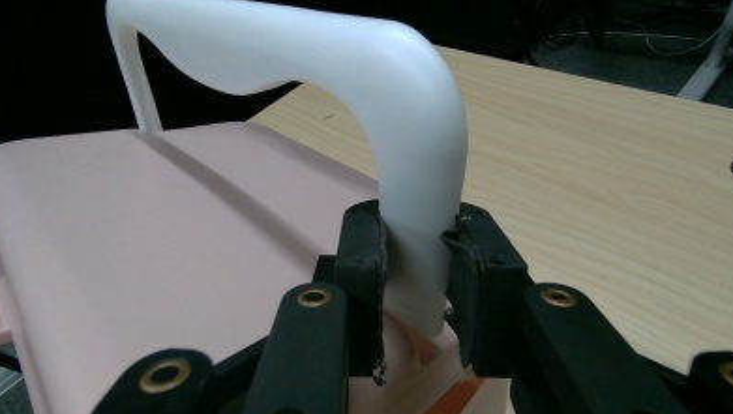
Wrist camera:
How far is the spot at [647, 36] beyond the spot at [610, 218] as seen from the camera? No need to be exact.
1.28 meters
How far is the spot at [503, 57] beyond the spot at [385, 117] as seen from the camera? No need to be exact.
1.43 meters
How far is the spot at [529, 83] beyond the spot at [450, 229] as seen from the camera? No need to be exact.
0.42 meters
please estimate depth for the spot at [366, 51]
No need to be exact.
0.08 meters
Find the distance between the spot at [450, 229] and the spot at [647, 36]. No need to be exact.
2.03 meters
Let me check the distance from the spot at [610, 218] to the spot at [529, 83]. No need to be exact.
0.23 meters
dist the spot at [385, 117] to the spot at [503, 57]? No need to be exact.
1.62 meters
